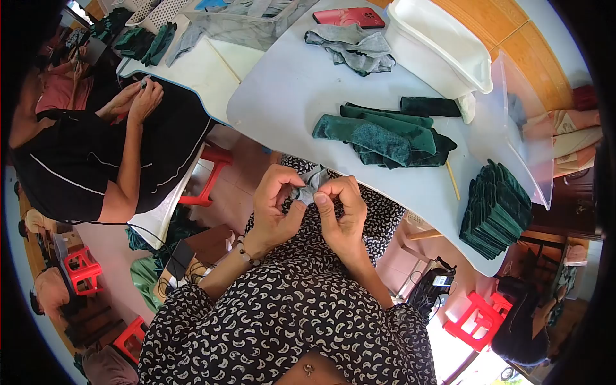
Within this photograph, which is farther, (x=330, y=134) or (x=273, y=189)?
(x=330, y=134)

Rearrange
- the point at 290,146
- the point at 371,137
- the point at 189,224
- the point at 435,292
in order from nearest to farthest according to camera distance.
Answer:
the point at 371,137 < the point at 290,146 < the point at 435,292 < the point at 189,224

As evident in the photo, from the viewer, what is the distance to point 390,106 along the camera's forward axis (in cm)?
33.3

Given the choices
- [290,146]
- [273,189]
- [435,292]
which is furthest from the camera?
[435,292]

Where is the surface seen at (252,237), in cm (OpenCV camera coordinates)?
(-8.5, 7.6, 28.9)

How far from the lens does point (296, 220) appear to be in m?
0.266

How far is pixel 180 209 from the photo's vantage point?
3.156 feet

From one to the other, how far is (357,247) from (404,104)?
0.275 meters

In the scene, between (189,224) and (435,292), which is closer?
(435,292)

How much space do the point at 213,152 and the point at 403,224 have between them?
1094 millimetres

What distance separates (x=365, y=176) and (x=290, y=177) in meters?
0.145

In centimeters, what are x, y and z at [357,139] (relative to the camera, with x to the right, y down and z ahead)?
(7.6, -7.5, 29.3)

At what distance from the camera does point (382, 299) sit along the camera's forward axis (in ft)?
1.068

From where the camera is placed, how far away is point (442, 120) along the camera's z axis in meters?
0.336

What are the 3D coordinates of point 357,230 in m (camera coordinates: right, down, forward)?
(0.070, 0.060, 0.269)

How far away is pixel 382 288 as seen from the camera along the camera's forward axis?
331mm

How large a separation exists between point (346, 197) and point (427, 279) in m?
0.766

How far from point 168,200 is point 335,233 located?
2.131ft

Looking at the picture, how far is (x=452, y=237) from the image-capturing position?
334 mm

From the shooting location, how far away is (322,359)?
0.473ft

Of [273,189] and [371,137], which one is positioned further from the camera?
[371,137]

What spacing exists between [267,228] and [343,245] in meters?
0.110

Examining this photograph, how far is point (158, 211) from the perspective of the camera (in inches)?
23.34
